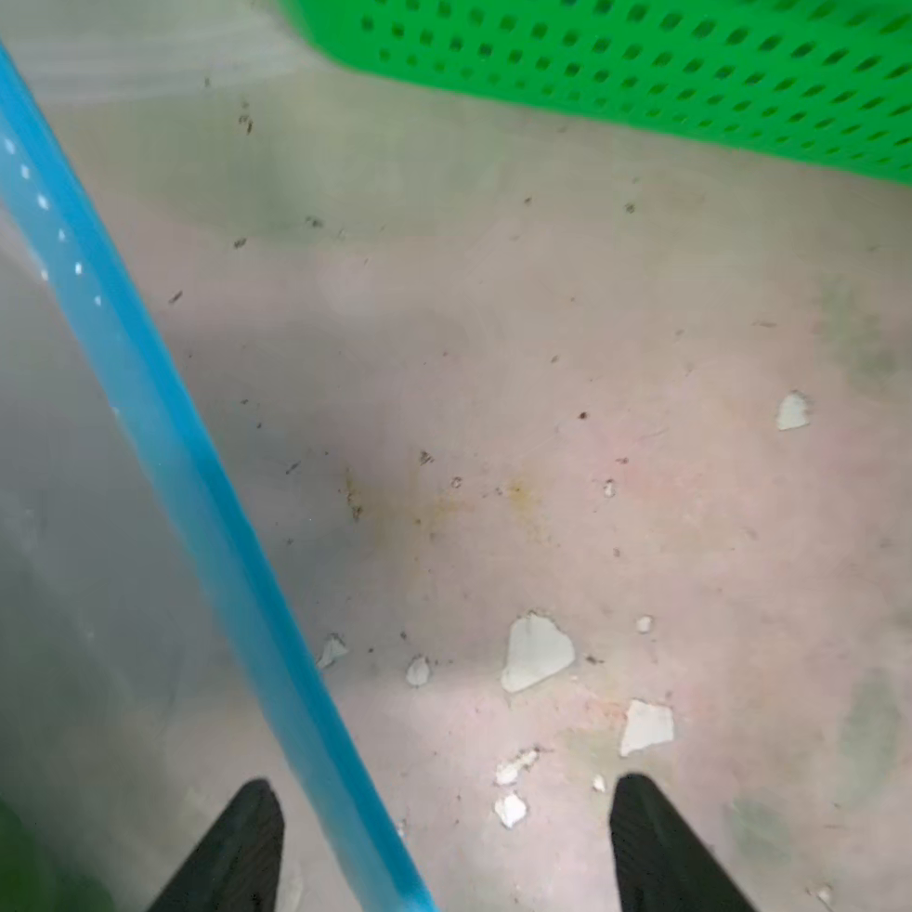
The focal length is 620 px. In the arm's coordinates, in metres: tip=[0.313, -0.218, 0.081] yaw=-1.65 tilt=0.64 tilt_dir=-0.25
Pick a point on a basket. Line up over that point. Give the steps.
Basket: at (827, 75)
Where the gripper would land: (413, 685)
Error right in the image ≈ 0.086 m
Error up in the image ≈ 0.127 m
Image right, in the arm's axes = (cos(yaw), sin(yaw)) = (cos(-1.65), sin(-1.65)) = (-0.079, -0.997)
Image up, in the arm's axes = (-sin(yaw), cos(yaw)) = (0.997, -0.079)
Move = error right × image right + error up × image up = 0.086 × (-0.079, -0.997) + 0.127 × (0.997, -0.079) = (0.120, -0.096) m
Goal = tip + move = (0.313, -0.218) + (0.120, -0.096) = (0.433, -0.314) m
Length of the move = √(0.120² + (-0.096)²) = 0.154 m
Lined up already (within 0.02 m)? 0.154 ≥ 0.02, so no
